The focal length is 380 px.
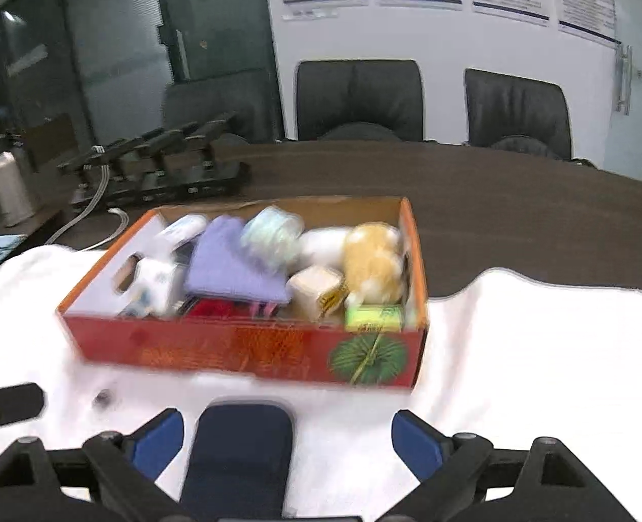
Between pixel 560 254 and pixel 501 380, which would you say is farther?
pixel 560 254

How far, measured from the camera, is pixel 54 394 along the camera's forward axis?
0.913ft

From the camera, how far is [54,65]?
8.850 feet

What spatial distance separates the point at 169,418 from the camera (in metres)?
0.108

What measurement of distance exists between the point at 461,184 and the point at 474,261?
26.6 cm

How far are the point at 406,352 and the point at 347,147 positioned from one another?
2.288 feet

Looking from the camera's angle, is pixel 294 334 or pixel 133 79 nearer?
pixel 294 334

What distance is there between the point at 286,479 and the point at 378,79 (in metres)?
1.353

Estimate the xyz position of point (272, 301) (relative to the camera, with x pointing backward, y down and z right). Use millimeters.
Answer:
(-339, 36, -44)

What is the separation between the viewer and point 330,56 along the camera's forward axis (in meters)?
2.485

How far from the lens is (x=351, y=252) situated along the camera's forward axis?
36.5cm

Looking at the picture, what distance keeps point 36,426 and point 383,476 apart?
299 mm

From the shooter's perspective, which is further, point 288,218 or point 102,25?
point 102,25

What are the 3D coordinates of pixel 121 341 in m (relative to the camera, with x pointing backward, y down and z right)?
(-0.284, 0.064, -0.169)

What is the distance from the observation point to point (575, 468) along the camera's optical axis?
2.58 inches

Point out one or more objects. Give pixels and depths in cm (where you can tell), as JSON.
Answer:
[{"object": "green packet", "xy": [374, 317]}, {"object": "dark blue case", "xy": [240, 456], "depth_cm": 20.6}, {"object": "yellow plush toy", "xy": [371, 261], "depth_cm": 34.5}, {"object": "purple cloth", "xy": [227, 262], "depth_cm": 35.9}, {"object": "dark conference table", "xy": [516, 201], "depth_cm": 59.3}]

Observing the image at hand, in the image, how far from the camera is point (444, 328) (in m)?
0.332

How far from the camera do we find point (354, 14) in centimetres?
227.7
